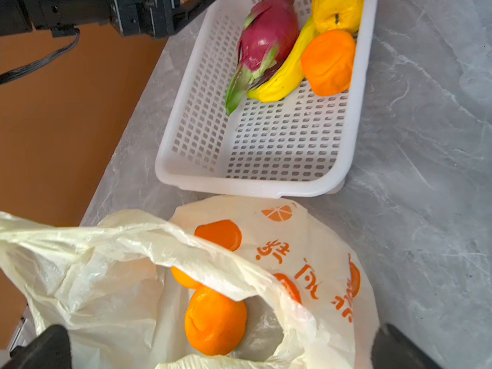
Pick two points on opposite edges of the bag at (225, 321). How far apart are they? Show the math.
Real size ≈ 33.2 cm
Opposite edges: (34, 321), (377, 321)
Apparent size = 377 − 34 = 343 px
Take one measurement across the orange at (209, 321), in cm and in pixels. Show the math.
Real size ≈ 7.1 cm
Opposite edges: (186, 312), (242, 336)
Apparent size = √((242 − 186)² + (336 − 312)²) = 61 px
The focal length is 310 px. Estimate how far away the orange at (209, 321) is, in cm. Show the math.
Distance = focal length × real size ÷ apparent size = 310 × 7.1 ÷ 61 = 36.1 cm
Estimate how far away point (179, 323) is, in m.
0.41
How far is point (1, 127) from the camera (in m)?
0.60
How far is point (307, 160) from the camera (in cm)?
40.7
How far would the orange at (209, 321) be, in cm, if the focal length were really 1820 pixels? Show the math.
Distance = focal length × real size ÷ apparent size = 1820 × 7.1 ÷ 61 = 211.8 cm
